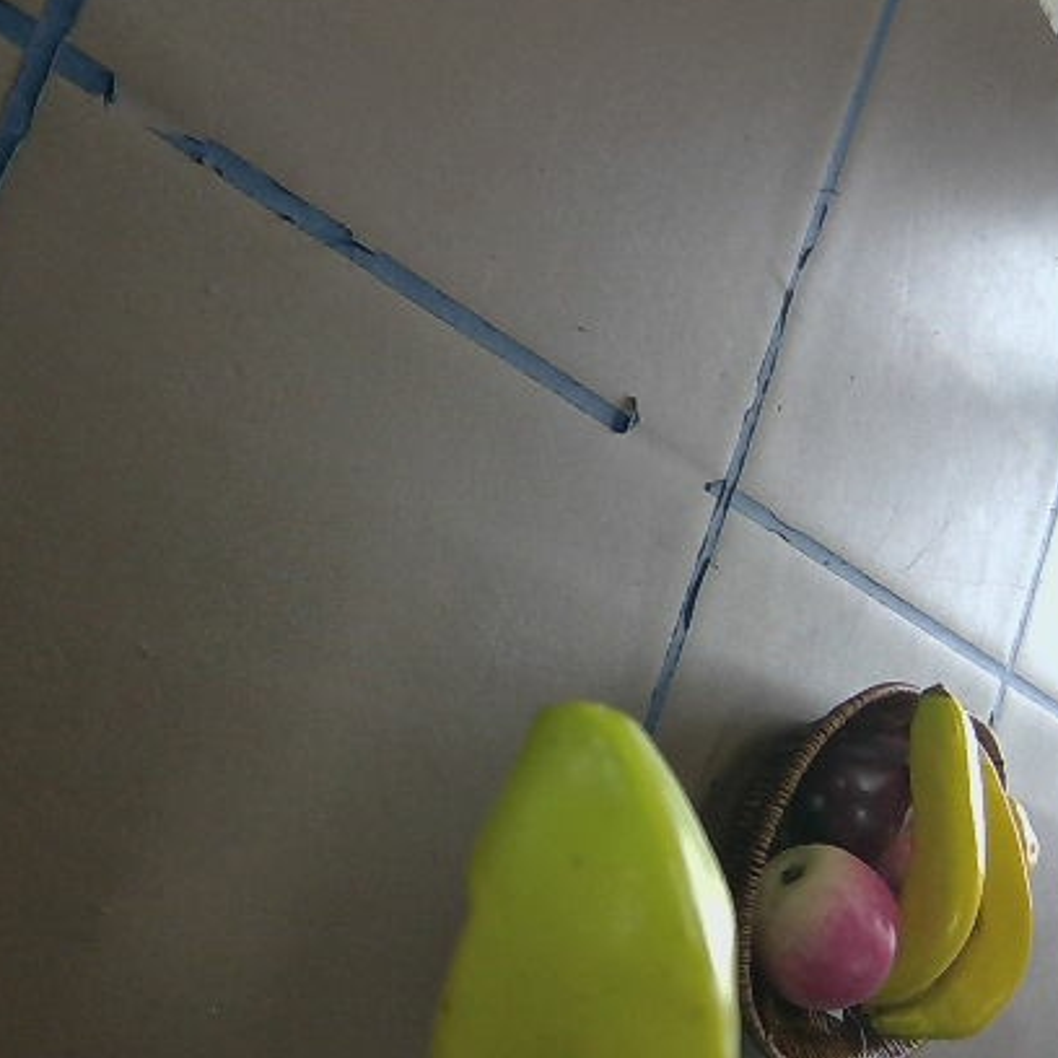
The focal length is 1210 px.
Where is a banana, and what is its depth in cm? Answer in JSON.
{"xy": [950, 846], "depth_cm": 65.0}
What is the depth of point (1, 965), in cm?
39.4
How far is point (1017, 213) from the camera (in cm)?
80.7
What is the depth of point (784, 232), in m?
0.630
